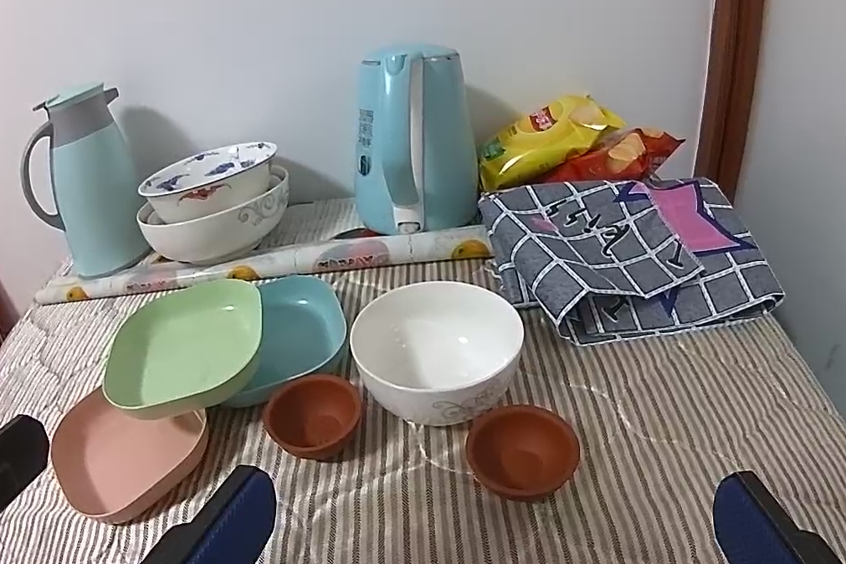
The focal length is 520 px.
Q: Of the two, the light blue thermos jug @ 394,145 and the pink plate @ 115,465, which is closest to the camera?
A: The pink plate
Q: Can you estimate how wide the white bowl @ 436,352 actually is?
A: Around 11.6 centimetres
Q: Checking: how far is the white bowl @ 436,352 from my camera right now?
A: Around 40.2 centimetres
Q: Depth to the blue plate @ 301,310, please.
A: Around 45.7 centimetres
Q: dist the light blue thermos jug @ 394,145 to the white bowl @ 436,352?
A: Around 19.4 centimetres
